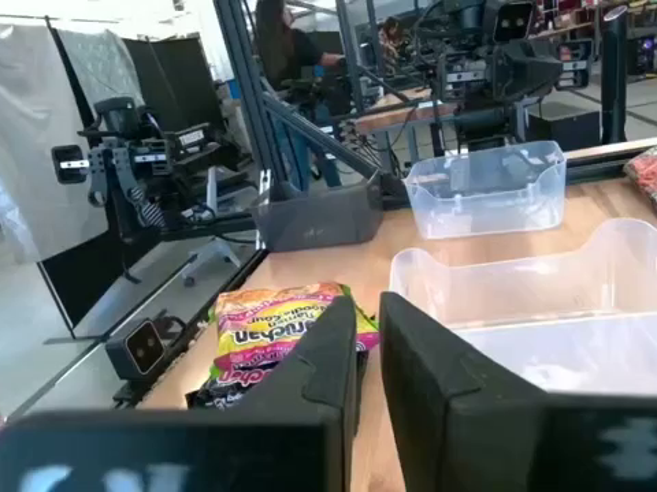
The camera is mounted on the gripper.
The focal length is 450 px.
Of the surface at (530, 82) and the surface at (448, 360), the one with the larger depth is the surface at (530, 82).
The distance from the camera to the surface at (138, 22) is 3566 millimeters.
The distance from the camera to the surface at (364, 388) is 369 millimeters.
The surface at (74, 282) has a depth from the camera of 2690 millimeters.
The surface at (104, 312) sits 2660 millimeters from the camera.
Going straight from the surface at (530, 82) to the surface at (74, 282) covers 2861 millimeters.
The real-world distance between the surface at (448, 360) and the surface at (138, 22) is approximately 4254 millimeters.
